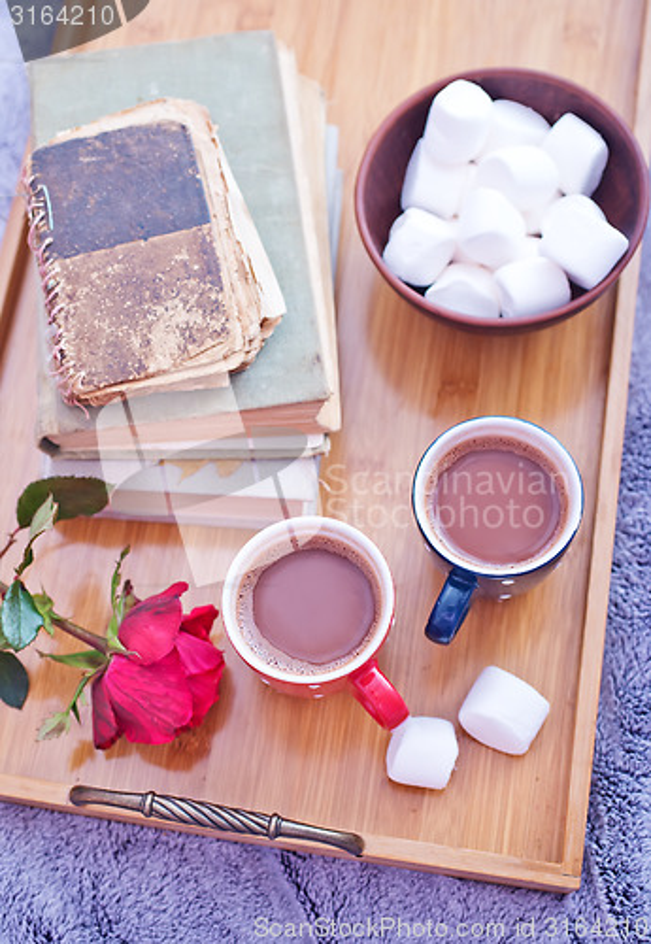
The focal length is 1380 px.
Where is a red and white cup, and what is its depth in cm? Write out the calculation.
Location: (350, 669)
Edge pixels: (265, 529), (389, 729)
Span in the image = √((389 - 265)² + (729 - 529)²) = 235 px
True span ≈ 10.9 cm
Distance from the camera = focal length · true span / span in the image = 1380 · 10.9 / 235 = 64.0 cm
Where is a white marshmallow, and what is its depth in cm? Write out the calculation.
Location: (502, 710)
Edge pixels: (472, 688), (534, 735)
Span in the image = √((534 - 472)² + (735 - 688)²) = 78 px
True span ≈ 3.8 cm
Distance from the camera = focal length · true span / span in the image = 1380 · 3.8 / 78 = 67.2 cm
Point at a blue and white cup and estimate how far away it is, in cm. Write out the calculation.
Location: (491, 512)
Edge pixels: (446, 642), (523, 420)
Span in the image = √((523 - 446)² + (642 - 420)²) = 235 px
True span ≈ 11.3 cm
Distance from the camera = focal length · true span / span in the image = 1380 · 11.3 / 235 = 66.4 cm
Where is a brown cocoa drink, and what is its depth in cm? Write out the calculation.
Location: (310, 606)
Edge pixels: (246, 635), (372, 578)
Span in the image = √((372 - 246)² + (635 - 578)²) = 138 px
True span ≈ 6.7 cm
Distance from the camera = focal length · true span / span in the image = 1380 · 6.7 / 138 = 67.0 cm
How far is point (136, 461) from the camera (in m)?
0.71
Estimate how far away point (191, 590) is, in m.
0.71
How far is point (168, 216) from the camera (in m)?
0.69
